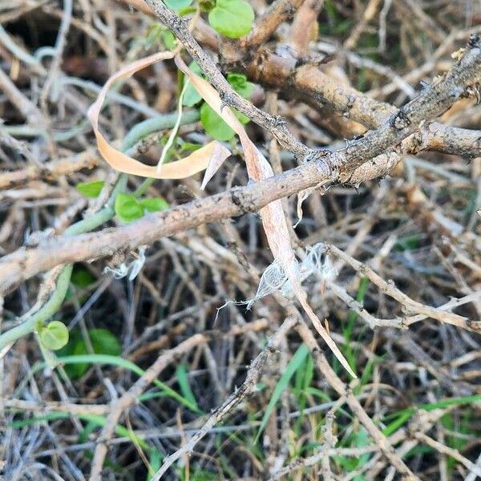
Input: Find the distance between the green grass blade at x=130, y=367 and the camera. I need it in mm. Just the number.
Output: 375
Input: How far is the green grass blade at x=130, y=367 from the small round leaf at x=127, y=208? I need it in mm. Just the number.
Output: 72
Input: Tell me the distance from the camera to the dried leaf sheath at x=267, y=212. I need it in mm. Just the number.
Output: 294
Input: am i right that point x=131, y=286 is further from camera than the cluster of green leaves at x=125, y=202
Output: Yes.
Input: Work out how far point x=121, y=342 is from the camera's viewpoint. I need it in mm. Just the number.
Output: 441
Input: Judging from the image, how far is point x=62, y=283 from the dried leaf sheath at x=267, y=212? I need it in mm. Just the number.
Output: 76
Input: The small round leaf at x=127, y=208 is how far from the camera? I need it in mm. Just the number.
Output: 335
